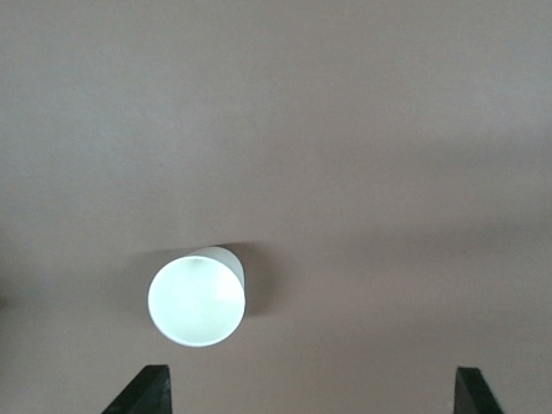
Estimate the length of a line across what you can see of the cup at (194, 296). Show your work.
True size ≈ 7.6 cm
Endpoints: (148, 296), (244, 296)
Size in pixels = 244 − 148 = 96 px
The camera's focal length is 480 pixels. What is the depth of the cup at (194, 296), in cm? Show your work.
Distance from the camera = focal length × true size / size in pixels = 480 × 7.6 / 96 = 38.0 cm
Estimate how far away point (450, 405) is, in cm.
51.5
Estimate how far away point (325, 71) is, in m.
0.456
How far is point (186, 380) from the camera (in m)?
0.485
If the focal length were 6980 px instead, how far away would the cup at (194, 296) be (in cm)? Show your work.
Distance from the camera = focal length × true size / size in pixels = 6980 × 7.6 / 96 = 552.6 cm
